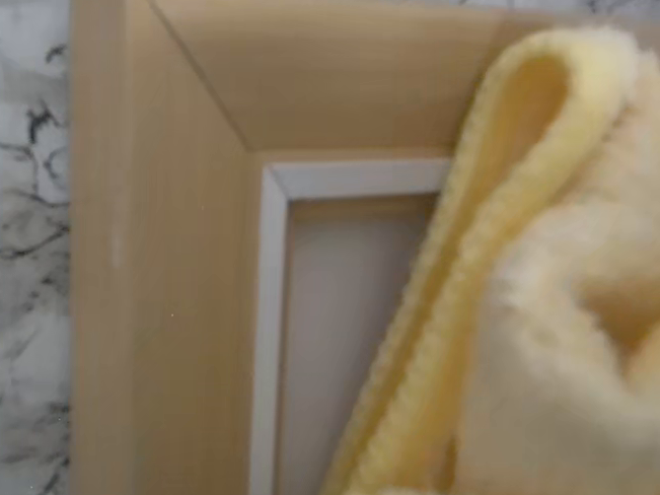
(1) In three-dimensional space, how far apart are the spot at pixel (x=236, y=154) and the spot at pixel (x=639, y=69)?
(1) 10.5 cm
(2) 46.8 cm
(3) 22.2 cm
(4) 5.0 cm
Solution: 4
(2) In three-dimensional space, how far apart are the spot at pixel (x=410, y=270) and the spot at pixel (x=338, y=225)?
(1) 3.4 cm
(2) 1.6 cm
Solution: 2
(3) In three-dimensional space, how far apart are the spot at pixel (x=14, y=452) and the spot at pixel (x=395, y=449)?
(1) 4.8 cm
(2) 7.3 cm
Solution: 1
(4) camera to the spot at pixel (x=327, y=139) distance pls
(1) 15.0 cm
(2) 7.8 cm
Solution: 2
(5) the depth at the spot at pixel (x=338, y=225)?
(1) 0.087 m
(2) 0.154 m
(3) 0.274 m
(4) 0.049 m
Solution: 1
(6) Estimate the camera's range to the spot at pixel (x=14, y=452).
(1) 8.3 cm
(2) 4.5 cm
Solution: 1
